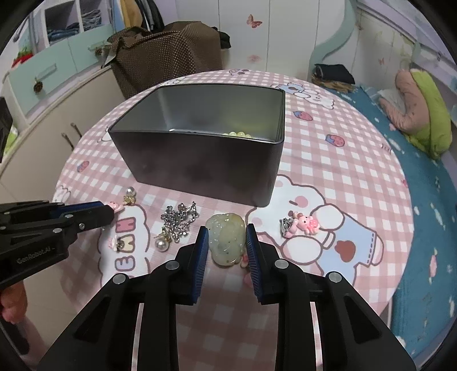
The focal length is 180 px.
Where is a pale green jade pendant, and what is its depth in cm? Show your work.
Position in the image: (225, 239)
Opposite edges: (223, 213), (231, 266)
Size in pixels = √((231 - 223)² + (266 - 213)²) = 54 px
Physical size ≈ 4.1 cm
Distance from the camera = focal length × physical size / size in pixels = 180 × 4.1 / 54 = 13.7 cm
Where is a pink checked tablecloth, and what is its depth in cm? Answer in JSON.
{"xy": [328, 159], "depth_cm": 18.1}
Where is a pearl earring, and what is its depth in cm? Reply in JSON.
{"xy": [161, 244], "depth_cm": 13.4}
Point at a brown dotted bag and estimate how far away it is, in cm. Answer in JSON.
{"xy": [165, 56], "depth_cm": 64.0}
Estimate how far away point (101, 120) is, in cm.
29.5
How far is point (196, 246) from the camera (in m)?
0.10
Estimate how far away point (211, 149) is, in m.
0.11
